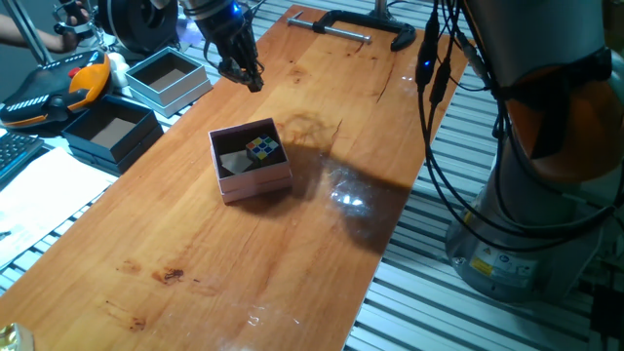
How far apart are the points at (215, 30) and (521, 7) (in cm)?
45.3
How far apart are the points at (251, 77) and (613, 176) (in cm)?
57.0
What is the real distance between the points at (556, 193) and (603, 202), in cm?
4.8
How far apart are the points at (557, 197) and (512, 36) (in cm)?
19.1
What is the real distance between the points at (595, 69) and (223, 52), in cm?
52.8
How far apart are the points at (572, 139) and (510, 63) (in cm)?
10.2
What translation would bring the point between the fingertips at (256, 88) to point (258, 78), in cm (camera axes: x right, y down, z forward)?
0.5, -1.6, -1.2
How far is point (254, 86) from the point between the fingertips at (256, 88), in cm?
2.1
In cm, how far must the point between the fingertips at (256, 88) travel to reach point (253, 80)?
3.0
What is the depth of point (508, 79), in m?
0.487
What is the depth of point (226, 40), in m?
0.733
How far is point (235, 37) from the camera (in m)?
0.757
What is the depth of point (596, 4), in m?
0.432
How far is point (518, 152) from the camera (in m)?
0.520
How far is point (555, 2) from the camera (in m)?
0.430
